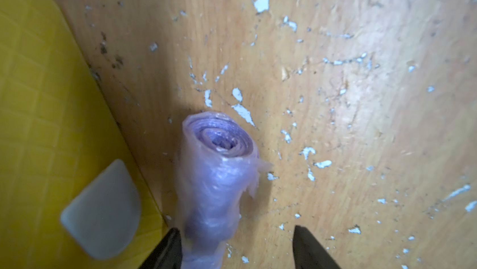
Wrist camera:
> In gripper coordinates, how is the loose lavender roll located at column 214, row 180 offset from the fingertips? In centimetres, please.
Left 0.8 centimetres, up 3.5 centimetres, back 0.1 centimetres.
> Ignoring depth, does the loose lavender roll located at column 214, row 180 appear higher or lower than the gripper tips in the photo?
Higher.
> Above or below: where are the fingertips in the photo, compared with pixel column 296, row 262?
Above.
